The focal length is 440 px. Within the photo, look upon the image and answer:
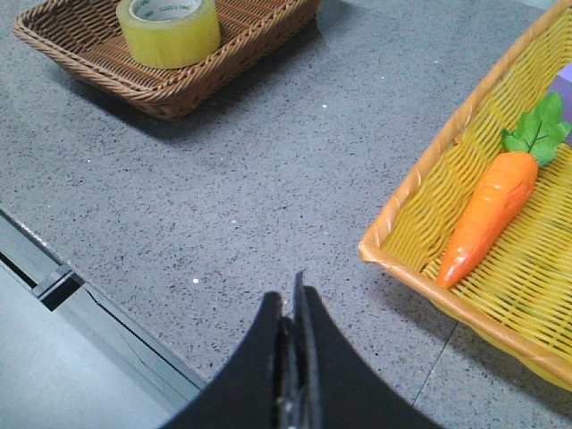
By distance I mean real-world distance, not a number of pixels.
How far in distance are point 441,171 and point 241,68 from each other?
0.258 m

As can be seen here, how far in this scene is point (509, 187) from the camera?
13.45 inches

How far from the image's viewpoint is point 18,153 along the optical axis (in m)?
0.446

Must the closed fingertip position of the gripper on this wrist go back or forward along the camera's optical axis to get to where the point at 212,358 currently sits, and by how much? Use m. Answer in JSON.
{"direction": "forward", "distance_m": 0.190}

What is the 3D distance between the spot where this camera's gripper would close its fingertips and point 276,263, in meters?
0.238

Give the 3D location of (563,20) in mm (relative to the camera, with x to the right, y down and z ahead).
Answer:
(276, -181, 435)

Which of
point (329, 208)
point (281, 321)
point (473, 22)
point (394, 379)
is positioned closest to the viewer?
point (281, 321)

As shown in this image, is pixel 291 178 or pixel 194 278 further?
pixel 291 178

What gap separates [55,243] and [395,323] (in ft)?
0.927

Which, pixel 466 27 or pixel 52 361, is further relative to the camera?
pixel 52 361

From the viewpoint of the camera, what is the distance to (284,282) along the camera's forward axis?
0.342m

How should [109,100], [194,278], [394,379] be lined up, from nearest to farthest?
1. [394,379]
2. [194,278]
3. [109,100]

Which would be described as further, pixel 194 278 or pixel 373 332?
pixel 194 278

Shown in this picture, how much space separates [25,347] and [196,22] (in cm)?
94.7

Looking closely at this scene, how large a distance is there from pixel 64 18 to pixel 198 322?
0.411 metres

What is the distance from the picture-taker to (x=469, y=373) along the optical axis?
0.294 metres

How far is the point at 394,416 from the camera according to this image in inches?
2.45

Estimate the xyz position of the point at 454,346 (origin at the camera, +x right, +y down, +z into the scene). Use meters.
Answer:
(0.118, 0.098, 0.306)

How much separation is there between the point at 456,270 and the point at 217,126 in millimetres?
274

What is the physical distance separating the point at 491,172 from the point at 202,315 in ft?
0.828

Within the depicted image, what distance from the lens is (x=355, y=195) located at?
0.396 meters

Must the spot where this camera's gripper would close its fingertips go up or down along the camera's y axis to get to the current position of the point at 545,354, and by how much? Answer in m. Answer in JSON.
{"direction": "down", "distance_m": 0.048}

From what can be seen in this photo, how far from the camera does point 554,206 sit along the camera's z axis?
0.372m

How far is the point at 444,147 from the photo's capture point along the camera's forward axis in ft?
1.137

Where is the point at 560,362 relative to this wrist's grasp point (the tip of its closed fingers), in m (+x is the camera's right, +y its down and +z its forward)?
(0.142, 0.051, 0.115)

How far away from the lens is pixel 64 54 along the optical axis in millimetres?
439

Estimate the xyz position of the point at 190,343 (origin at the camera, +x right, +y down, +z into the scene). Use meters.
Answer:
(-0.066, 0.099, 0.314)
